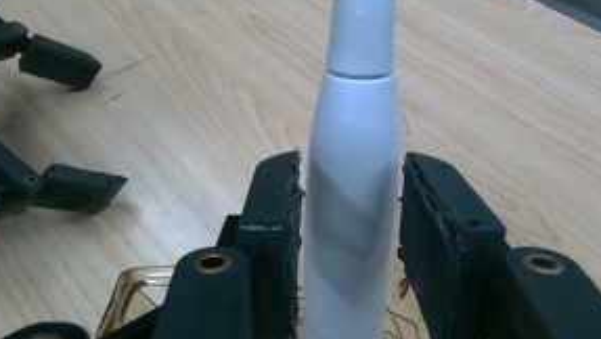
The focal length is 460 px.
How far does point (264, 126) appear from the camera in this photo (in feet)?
0.90

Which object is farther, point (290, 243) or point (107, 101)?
point (107, 101)

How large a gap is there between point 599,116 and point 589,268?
0.11 m

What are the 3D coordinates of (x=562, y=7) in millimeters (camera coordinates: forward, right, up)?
(1266, 751, 465)

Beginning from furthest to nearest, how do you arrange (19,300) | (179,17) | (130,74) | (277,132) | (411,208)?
1. (179,17)
2. (130,74)
3. (277,132)
4. (19,300)
5. (411,208)

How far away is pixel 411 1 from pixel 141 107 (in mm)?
217

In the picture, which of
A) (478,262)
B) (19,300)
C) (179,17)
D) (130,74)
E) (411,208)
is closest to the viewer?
(478,262)

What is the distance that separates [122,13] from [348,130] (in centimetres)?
30.2

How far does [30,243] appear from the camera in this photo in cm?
22.9

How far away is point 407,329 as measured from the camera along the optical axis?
7.85 inches

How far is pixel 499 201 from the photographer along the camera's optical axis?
245mm

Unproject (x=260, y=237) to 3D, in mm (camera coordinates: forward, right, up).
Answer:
(75, -6, -11)

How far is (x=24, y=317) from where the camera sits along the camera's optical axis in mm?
209

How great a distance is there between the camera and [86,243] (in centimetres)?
22.9

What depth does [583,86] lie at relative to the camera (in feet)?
0.97

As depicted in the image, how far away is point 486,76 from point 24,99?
298 mm

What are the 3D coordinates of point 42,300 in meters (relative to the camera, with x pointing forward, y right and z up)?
(0.213, -0.119, -0.061)

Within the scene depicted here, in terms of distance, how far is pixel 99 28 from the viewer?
32.4 cm

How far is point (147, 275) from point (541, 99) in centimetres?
25.9

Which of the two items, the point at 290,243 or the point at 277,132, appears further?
the point at 277,132

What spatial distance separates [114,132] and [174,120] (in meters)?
0.04

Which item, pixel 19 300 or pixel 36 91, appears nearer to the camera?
pixel 19 300

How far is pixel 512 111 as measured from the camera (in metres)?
0.28
